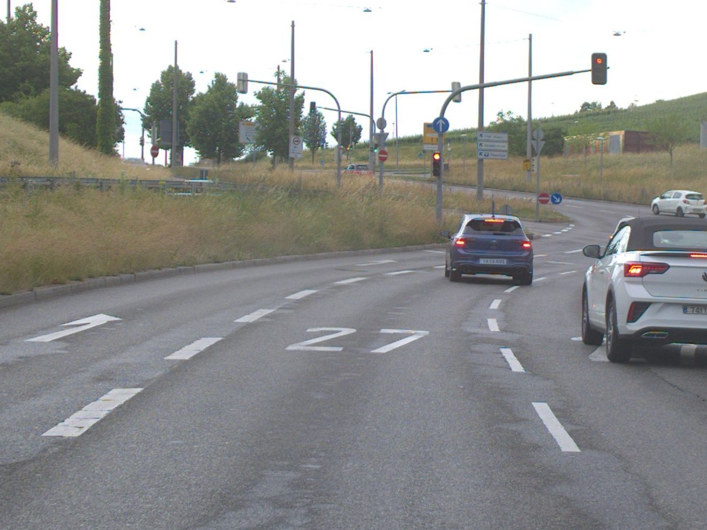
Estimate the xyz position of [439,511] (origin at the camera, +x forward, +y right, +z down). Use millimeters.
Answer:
(9510, 442, 1249)

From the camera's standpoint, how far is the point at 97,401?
14.2 metres

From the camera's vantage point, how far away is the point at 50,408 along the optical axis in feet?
44.6

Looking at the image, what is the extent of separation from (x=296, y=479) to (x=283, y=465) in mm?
529

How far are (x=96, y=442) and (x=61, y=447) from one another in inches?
10.7

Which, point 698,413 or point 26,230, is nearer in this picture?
point 698,413

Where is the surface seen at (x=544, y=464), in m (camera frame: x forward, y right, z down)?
(11.35, 1.17, 1.21)

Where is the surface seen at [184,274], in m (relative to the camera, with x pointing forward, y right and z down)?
(36.01, -3.28, 0.18)

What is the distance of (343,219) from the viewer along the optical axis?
53.4 meters

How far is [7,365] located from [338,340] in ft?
18.1

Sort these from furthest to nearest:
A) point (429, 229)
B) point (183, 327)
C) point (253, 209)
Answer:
point (429, 229) → point (253, 209) → point (183, 327)

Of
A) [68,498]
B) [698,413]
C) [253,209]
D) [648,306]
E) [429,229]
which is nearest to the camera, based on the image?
[68,498]

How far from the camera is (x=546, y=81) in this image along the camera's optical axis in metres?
63.0

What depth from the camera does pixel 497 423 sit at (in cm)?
1329

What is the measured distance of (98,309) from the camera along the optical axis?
1015 inches

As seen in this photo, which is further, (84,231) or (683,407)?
(84,231)

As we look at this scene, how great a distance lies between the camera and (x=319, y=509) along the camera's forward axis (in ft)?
31.3

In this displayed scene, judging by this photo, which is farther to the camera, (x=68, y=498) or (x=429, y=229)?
(x=429, y=229)

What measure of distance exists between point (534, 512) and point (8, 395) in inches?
247

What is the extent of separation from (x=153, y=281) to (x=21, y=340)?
13725 mm

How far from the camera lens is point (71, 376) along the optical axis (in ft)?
53.6

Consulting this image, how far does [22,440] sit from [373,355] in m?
7.98

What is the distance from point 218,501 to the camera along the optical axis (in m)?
9.68
